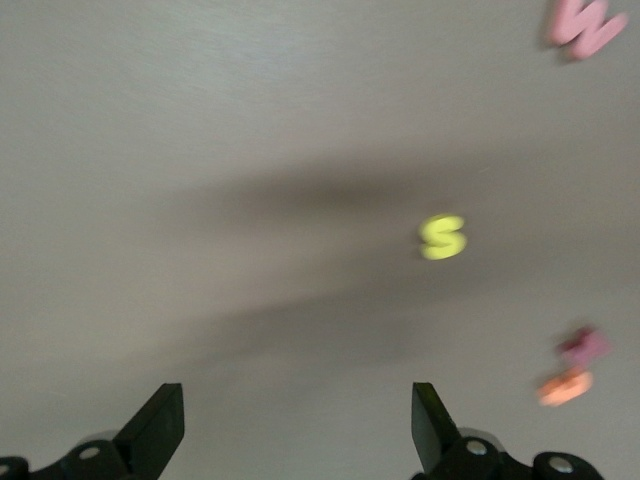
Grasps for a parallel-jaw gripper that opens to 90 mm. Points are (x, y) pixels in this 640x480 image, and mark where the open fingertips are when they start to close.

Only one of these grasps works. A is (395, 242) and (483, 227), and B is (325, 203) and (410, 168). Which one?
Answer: A

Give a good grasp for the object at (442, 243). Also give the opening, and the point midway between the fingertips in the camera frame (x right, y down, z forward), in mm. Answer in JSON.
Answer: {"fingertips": [[405, 242], [474, 226]], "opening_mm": 41, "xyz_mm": [68, -6, 225]}

